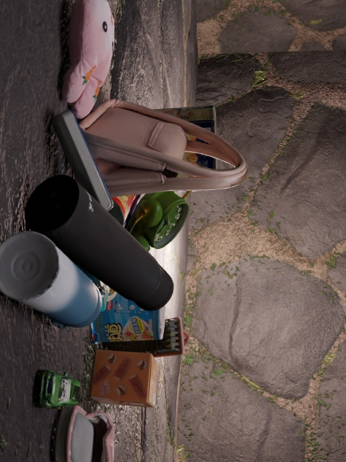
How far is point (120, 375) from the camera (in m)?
0.924
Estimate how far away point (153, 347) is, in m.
0.991
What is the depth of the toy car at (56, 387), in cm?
69.1
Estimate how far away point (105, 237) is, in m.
0.659
